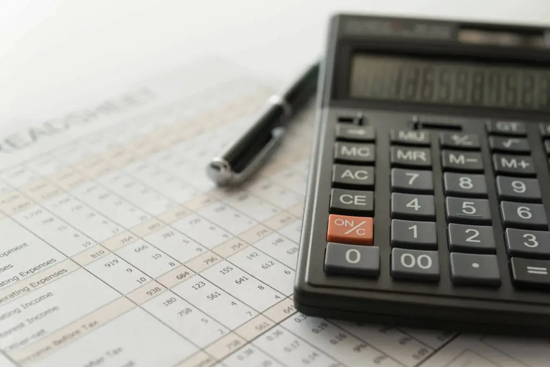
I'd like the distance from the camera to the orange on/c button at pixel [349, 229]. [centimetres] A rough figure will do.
32 centimetres
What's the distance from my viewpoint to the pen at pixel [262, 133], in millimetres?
401 millimetres
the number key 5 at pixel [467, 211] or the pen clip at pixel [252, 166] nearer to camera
the number key 5
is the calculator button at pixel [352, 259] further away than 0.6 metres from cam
no
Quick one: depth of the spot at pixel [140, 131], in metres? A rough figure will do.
0.41 metres
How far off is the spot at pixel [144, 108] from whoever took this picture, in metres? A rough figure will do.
0.43 metres
